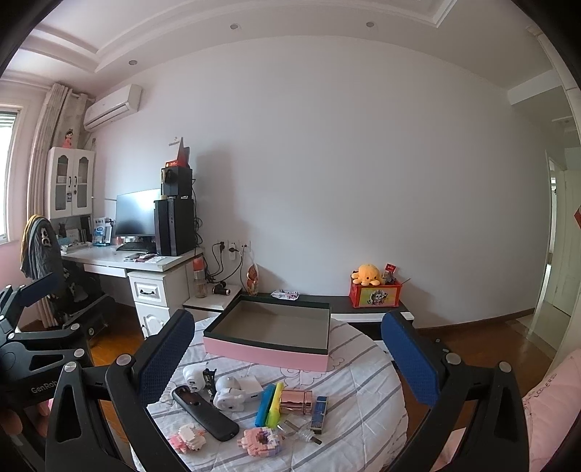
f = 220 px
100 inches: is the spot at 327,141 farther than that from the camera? no
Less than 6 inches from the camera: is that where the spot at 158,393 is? yes
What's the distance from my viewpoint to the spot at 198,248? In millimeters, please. ~1583 millimeters
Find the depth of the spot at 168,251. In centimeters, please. ~130.9 centimeters
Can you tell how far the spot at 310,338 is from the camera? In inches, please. ~21.1 inches
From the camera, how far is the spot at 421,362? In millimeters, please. ~67 millimeters
